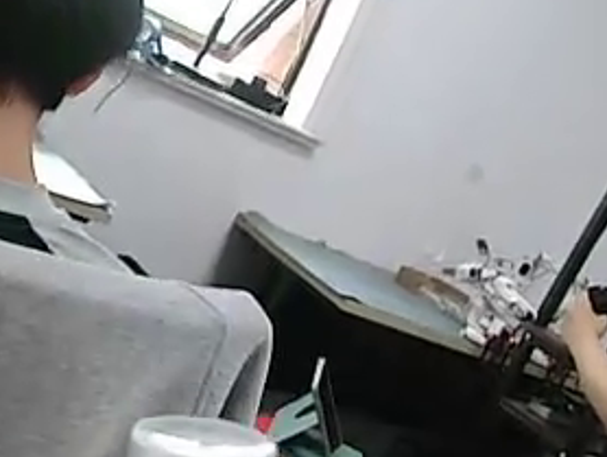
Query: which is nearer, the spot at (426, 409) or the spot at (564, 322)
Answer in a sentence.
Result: The closer one is the spot at (564, 322).
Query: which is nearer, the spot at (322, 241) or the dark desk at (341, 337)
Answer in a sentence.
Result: The closer one is the dark desk at (341, 337).
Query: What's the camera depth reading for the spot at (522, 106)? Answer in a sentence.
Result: The depth is 9.4 feet.
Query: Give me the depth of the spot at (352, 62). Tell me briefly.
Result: Looks like 8.5 feet.
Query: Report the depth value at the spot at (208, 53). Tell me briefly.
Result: Estimated at 8.3 feet.
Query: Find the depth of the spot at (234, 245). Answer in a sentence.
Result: The spot at (234, 245) sits about 8.6 feet away.
